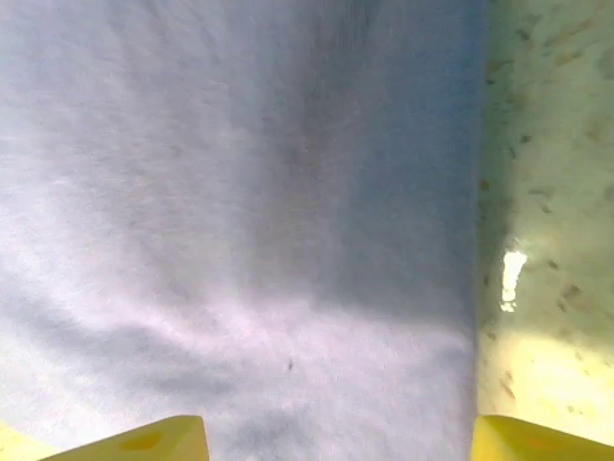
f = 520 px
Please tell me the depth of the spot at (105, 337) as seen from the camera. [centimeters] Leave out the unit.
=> 15.8
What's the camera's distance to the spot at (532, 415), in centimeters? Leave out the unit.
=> 11.0
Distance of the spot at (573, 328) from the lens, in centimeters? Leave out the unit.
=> 9.9
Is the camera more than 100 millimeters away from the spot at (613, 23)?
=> no
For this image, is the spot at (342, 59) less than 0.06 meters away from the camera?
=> no
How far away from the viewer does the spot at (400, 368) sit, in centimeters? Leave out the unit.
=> 11.0
